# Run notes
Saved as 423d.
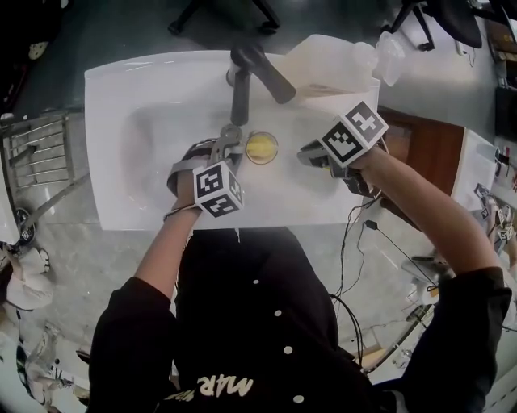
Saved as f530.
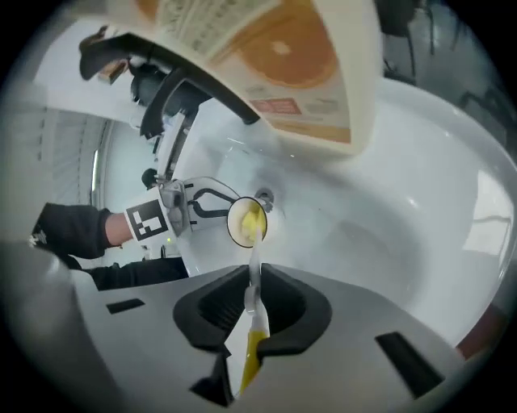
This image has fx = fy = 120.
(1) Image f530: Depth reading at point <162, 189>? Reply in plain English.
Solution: About 16.3 cm from the camera.
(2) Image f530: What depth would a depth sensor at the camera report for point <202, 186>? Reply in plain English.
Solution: Its depth is about 20.2 cm.
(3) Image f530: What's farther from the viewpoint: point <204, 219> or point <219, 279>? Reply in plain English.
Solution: Point <204, 219> is further.
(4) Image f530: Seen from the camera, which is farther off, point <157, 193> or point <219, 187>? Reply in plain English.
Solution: Point <219, 187> sits farther back.
